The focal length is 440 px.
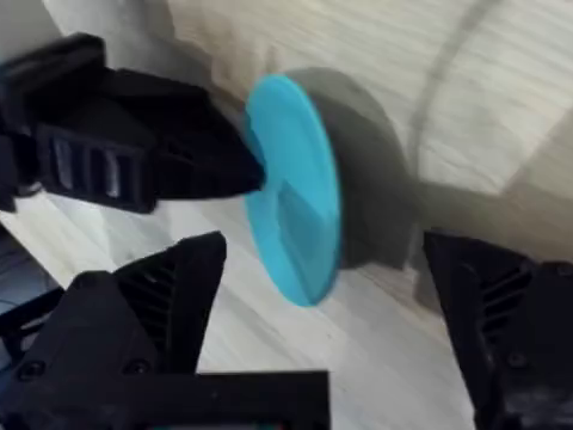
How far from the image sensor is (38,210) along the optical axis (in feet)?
1.71

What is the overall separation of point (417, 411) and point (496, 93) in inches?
7.34

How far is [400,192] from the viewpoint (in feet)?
0.68

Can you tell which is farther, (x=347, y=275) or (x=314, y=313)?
(x=314, y=313)

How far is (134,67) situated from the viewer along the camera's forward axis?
306 millimetres

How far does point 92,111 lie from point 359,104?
0.422 ft

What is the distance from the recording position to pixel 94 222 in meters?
0.44

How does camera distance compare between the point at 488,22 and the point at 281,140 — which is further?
the point at 281,140

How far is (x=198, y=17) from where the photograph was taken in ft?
0.82

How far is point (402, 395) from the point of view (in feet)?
0.84

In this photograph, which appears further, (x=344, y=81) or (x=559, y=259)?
(x=344, y=81)

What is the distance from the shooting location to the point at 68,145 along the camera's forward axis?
204 mm

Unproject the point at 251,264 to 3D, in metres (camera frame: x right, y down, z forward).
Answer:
(-0.024, 0.034, 0.304)

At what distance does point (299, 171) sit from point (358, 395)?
0.16 m

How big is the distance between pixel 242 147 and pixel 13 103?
0.11 m

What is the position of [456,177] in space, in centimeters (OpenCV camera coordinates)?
(7.5, -1.7, 18.7)

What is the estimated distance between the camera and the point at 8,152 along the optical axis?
0.20 meters

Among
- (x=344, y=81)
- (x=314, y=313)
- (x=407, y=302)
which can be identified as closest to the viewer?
(x=344, y=81)

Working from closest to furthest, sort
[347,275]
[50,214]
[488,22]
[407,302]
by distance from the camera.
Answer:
[488,22] → [407,302] → [347,275] → [50,214]

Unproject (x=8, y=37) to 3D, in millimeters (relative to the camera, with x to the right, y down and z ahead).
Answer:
(-127, -82, 210)

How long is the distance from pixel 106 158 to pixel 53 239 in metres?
0.38

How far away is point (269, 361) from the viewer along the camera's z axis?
0.33 m

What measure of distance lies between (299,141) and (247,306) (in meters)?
0.16
